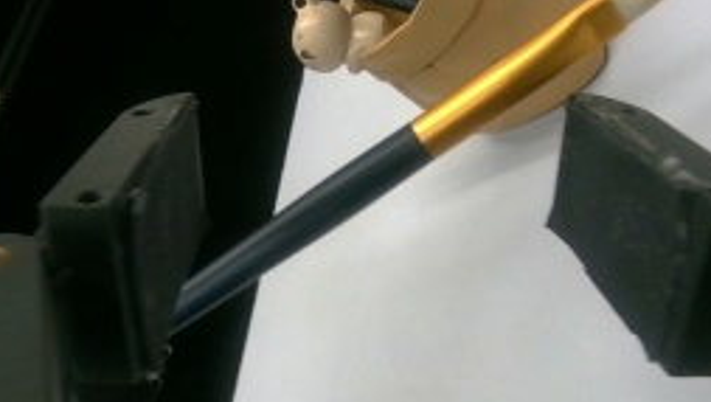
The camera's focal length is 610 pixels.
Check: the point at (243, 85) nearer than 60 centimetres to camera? No
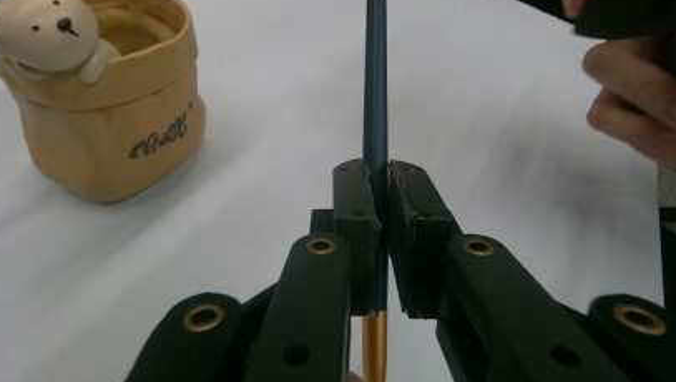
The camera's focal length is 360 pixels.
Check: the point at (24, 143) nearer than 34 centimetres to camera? Yes
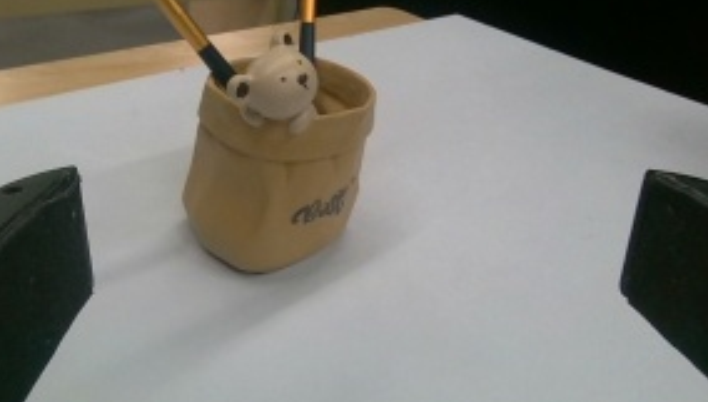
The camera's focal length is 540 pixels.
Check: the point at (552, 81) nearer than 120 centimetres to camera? Yes
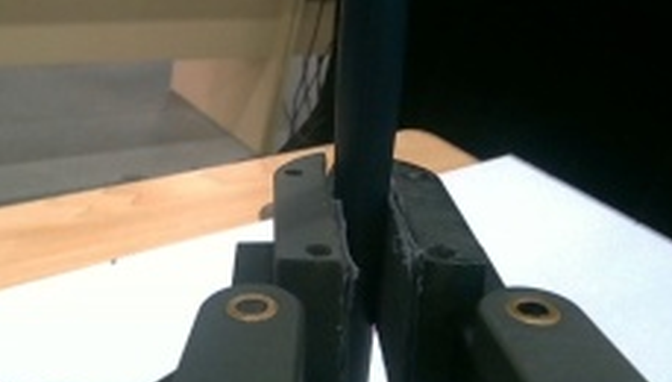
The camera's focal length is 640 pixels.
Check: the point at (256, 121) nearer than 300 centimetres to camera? Yes
